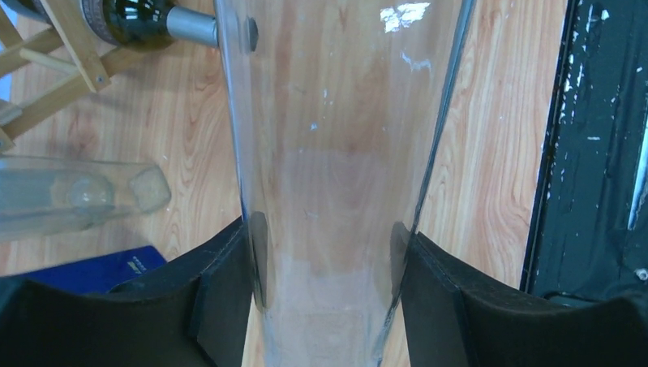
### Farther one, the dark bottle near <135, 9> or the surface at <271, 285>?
the dark bottle near <135, 9>

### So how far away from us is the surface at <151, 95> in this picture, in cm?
44.2 centimetres

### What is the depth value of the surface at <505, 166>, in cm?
31.6 centimetres

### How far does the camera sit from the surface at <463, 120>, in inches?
12.9 inches

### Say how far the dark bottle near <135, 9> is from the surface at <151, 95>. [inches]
5.5 inches

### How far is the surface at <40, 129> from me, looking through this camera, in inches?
19.8 inches

